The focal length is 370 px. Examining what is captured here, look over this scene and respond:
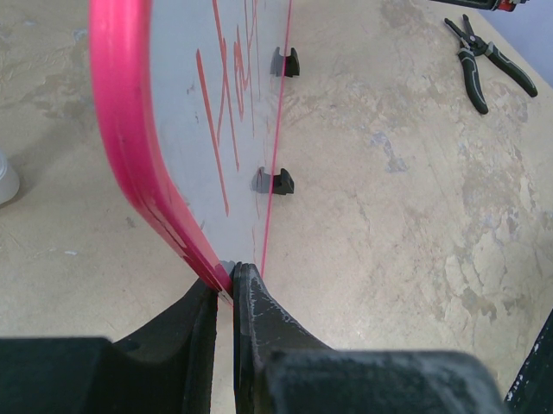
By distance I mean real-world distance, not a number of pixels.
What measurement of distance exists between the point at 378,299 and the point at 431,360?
1.185ft

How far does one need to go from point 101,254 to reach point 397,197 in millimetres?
313

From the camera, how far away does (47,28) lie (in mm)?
350

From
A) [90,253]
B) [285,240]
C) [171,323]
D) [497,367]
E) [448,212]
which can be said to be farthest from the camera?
[448,212]

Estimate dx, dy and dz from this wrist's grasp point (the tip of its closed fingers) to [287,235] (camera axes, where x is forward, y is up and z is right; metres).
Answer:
(0.216, -0.003, 0.028)

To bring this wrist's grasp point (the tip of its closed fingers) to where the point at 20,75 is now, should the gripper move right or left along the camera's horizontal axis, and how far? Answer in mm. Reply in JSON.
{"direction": "left", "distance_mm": 219}

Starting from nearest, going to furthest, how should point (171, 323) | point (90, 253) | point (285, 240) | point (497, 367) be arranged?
point (171, 323), point (90, 253), point (285, 240), point (497, 367)

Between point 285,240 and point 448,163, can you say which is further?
point 448,163

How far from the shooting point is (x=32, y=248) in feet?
0.930

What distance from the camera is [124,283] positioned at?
0.299 metres

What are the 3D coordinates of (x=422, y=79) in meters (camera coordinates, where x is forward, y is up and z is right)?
(0.507, 0.170, 0.193)

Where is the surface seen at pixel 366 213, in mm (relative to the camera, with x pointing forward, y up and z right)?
(404, -7, 96)

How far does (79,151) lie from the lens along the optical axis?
321 millimetres

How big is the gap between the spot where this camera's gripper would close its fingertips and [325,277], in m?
0.229

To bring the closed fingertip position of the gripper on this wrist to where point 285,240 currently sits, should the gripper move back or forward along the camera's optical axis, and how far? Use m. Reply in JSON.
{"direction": "forward", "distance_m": 0.214}

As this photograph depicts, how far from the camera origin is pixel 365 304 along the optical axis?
1.208ft

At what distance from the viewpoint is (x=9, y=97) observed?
0.315 meters

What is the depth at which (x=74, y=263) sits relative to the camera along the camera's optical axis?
0.291 metres

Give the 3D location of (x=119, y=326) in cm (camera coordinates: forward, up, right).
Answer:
(28.7, -9.6, -12.5)

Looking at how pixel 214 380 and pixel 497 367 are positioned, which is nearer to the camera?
pixel 214 380

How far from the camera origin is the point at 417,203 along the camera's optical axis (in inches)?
17.03

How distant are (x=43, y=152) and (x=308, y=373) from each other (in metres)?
0.353

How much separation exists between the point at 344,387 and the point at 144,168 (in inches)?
1.94

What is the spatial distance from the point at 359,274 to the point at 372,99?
0.221 m

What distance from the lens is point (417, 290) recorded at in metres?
0.394

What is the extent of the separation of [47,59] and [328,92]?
0.299m
